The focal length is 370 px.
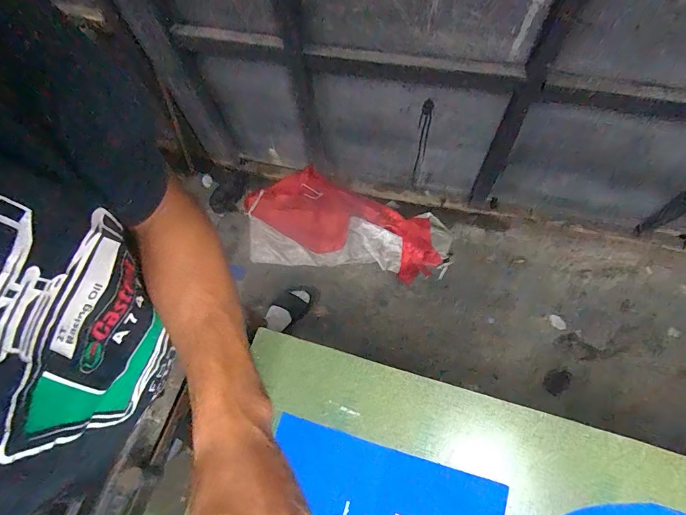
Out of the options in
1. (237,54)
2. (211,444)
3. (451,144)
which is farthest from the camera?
(451,144)

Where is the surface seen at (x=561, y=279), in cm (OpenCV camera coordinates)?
(81.3, 8.3, 137.8)

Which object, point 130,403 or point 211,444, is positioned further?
point 130,403

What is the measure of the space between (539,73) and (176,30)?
1.011 metres

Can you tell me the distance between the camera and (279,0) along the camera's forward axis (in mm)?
944

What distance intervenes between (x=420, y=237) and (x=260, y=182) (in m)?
0.700

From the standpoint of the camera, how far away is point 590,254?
1379 millimetres

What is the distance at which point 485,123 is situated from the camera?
1.150m

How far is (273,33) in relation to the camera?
40.29 inches

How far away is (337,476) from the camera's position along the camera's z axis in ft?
1.549

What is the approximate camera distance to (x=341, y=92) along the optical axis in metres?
1.167

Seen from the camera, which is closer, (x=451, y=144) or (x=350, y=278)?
(x=451, y=144)

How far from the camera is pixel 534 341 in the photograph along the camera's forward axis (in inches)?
50.59

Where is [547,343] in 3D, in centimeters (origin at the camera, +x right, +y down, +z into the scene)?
(71.1, 29.8, 128.7)

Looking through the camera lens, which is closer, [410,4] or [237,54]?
[410,4]

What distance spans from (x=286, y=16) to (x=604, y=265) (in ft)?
4.449

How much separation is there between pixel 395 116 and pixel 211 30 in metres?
0.598

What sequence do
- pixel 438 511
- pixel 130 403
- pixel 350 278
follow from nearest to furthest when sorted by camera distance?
pixel 130 403
pixel 438 511
pixel 350 278

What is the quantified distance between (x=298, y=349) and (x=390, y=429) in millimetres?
163

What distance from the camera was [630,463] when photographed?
45.5 centimetres

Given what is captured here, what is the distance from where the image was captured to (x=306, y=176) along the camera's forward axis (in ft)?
4.978

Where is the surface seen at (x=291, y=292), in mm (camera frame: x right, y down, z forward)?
(-193, 132, 1383)

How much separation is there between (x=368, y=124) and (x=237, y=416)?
1.163 m
